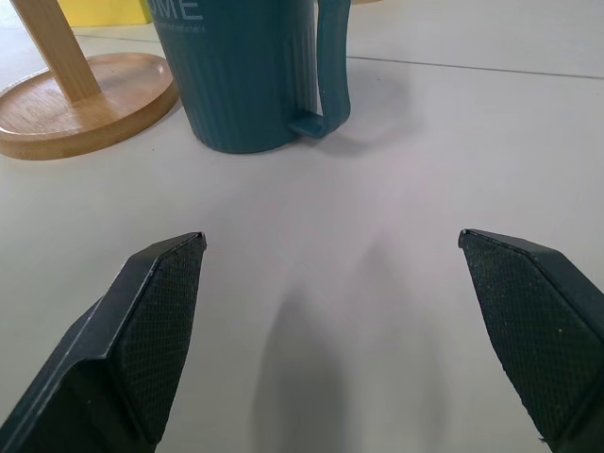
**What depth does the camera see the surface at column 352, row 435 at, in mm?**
The surface at column 352, row 435 lies at roughly 108 millimeters from the camera.

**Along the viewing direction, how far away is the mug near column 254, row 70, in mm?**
The mug near column 254, row 70 sits 173 millimeters from the camera.

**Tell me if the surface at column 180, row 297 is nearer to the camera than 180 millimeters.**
Yes

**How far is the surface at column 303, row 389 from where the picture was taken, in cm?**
From the viewpoint of this photo, the surface at column 303, row 389 is 11.8 centimeters away.

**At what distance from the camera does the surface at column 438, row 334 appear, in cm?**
The camera is separated from the surface at column 438, row 334 by 12.5 centimeters.

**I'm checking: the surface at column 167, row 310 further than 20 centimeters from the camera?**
No

